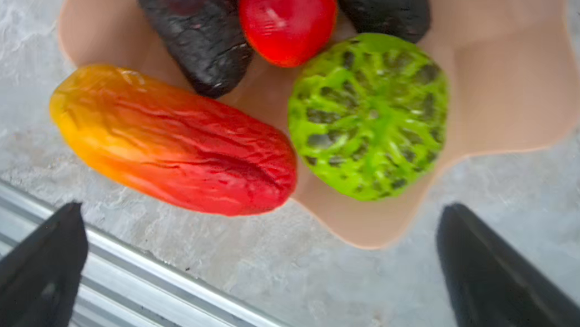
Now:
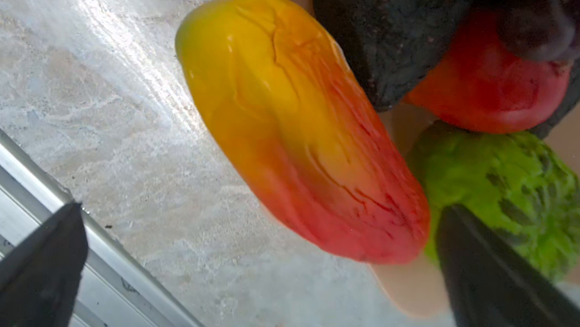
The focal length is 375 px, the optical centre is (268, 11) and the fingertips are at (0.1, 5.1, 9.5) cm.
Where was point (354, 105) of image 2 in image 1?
[146, 104]
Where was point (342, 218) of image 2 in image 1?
[185, 184]
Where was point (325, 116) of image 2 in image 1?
[101, 125]
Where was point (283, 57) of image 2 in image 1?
[71, 104]
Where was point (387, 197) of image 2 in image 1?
[204, 154]
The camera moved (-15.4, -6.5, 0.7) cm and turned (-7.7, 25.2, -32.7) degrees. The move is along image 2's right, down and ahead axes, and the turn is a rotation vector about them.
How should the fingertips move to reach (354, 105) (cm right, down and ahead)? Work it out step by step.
In image 1: (146, 104)
Lens distortion: small
Without the rotation = (146, 104) rotated by (7.7, -25.2, 32.7) degrees = (-101, -86)
Shift in x = -101 - 354 = -455 px
Pixels from centre = -101 - 268 = -369 px
Depth = (focal length * move right - pixels from centre * move ahead) / shift = (375 * (-15.4) - (-369) * 0.7) / (-455) = (-5775 - (-258.3)) / (-455) = -5516.7 / (-455) = 12.1 cm
Right of the camera = (x - centre x) * depth / focal length = (354 - 268) * 12.1 / 375 = 2.8 cm
Down from the camera = (y - centre y) * depth / focal length = (105 - 11) * 12.1 / 375 = 3.0 cm
Offset = (right, down, depth) - fingertips = (2.8, 3.0, 12.1) - (0.1, 5.1, 9.5) = (2.7, -2.1, 2.6) cm
Between the fingers? no
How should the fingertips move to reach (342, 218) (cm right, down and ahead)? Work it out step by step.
In image 1: (185, 184)
Lens distortion: small
Without the rotation = (185, 184) rotated by (7.7, -25.2, 32.7) degrees = (-98, 27)
Shift in x = -98 - 342 = -440 px
Pixels from centre = -98 - 268 = -366 px
Depth = (focal length * move right - pixels from centre * move ahead) / shift = (375 * (-15.4) - (-366) * 0.7) / (-440) = (-5775 - (-256.2)) / (-440) = -5518.8 / (-440) = 12.5 cm
Right of the camera ~ 2.5 cm
Down from the camera ~ 6.4 cm
Offset = (right, down, depth) - fingertips = (2.5, 6.4, 12.5) - (0.1, 5.1, 9.5) = (2.4, 1.3, 3.0) cm
Between the fingers? no
